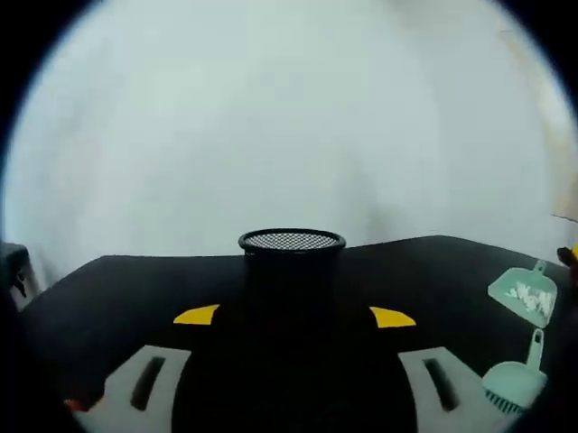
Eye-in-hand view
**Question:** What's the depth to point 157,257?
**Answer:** Roughly 34.3 cm.

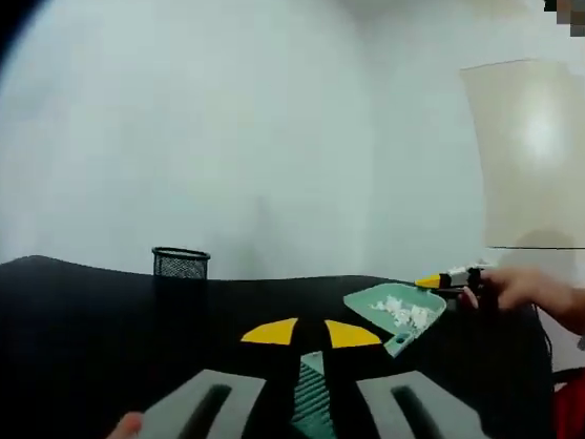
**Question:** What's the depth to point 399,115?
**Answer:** Roughly 82.6 cm.

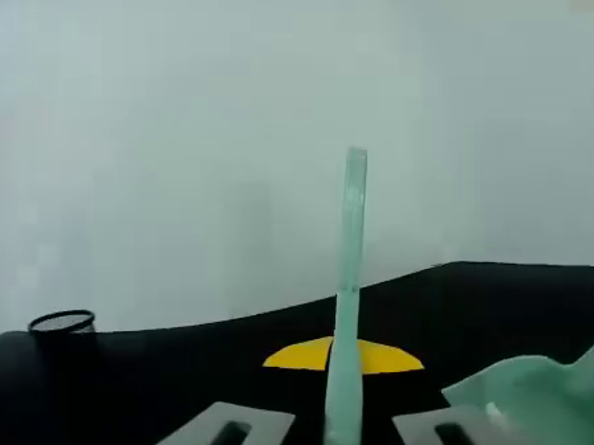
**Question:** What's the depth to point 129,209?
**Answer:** Roughly 45.7 cm.

